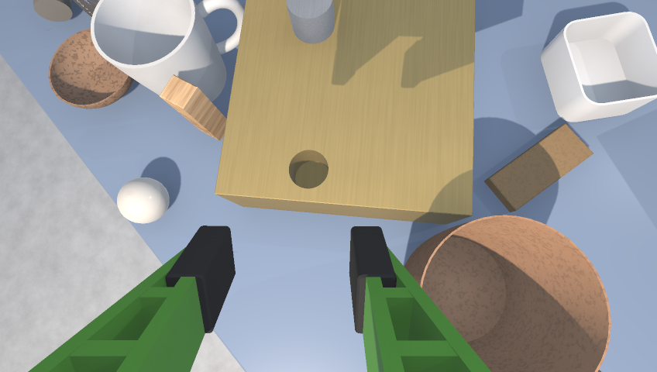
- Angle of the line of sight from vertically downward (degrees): 12
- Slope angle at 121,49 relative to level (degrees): 86
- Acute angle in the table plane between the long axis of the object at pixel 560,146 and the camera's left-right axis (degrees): 35
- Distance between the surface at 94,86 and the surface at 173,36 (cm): 9.8
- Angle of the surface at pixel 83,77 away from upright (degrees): 56
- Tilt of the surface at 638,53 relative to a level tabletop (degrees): 90
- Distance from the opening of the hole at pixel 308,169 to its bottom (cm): 2.9
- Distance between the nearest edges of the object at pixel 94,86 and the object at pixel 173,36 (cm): 1.0
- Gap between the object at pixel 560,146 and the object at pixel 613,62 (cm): 1.1
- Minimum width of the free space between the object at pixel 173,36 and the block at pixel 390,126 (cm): 0.5
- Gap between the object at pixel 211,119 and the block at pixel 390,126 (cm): 2.3
